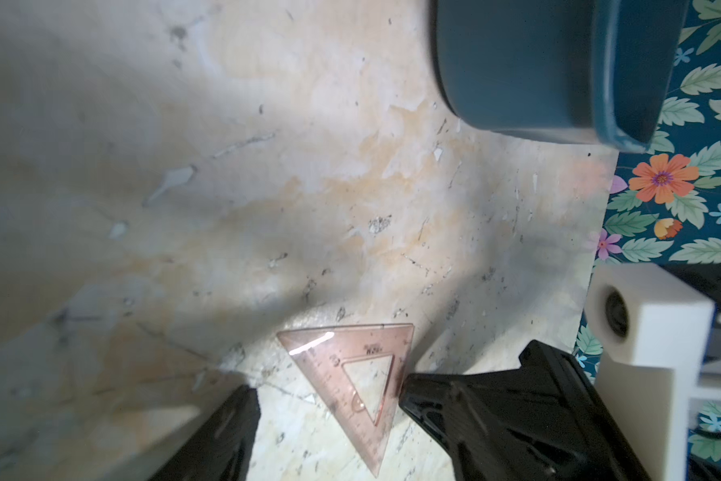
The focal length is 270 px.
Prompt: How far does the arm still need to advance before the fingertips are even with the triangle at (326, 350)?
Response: 20 millimetres.

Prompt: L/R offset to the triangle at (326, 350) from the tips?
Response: Left 12 millimetres.

